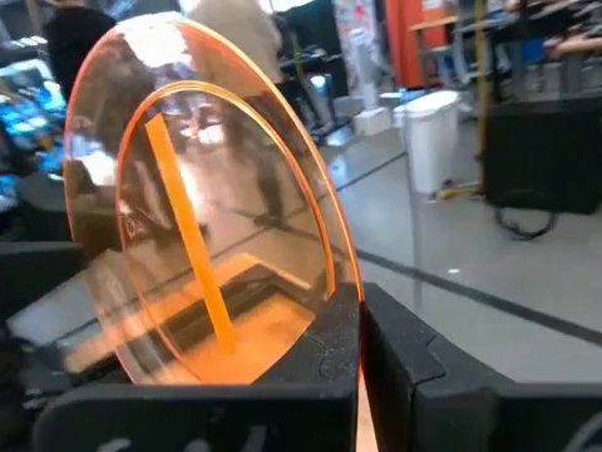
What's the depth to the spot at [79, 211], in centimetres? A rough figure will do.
Around 20 cm.
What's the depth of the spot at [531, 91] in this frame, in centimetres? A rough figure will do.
Around 382 cm.
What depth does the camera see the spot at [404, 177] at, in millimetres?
Around 3183 mm.
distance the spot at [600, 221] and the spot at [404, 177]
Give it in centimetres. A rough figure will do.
Around 144 cm.
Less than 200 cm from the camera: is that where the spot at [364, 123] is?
No.
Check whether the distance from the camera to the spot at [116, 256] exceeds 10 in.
No.
